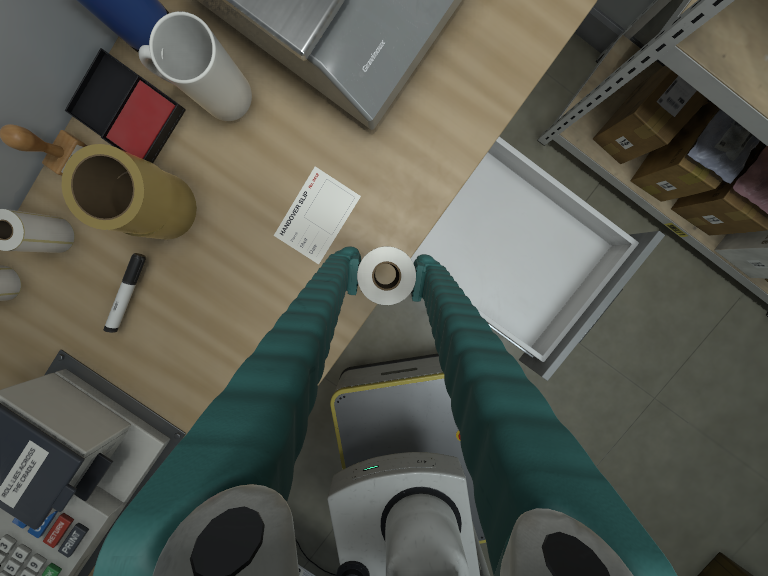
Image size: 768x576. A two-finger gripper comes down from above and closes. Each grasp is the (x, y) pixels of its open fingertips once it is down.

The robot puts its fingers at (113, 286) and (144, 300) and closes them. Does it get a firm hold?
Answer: Yes

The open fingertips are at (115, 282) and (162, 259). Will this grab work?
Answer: No

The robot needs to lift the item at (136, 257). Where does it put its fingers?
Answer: [[114, 284], [145, 298]]

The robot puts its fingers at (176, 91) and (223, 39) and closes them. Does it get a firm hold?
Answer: Yes

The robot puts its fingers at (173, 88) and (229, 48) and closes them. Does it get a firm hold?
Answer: Yes

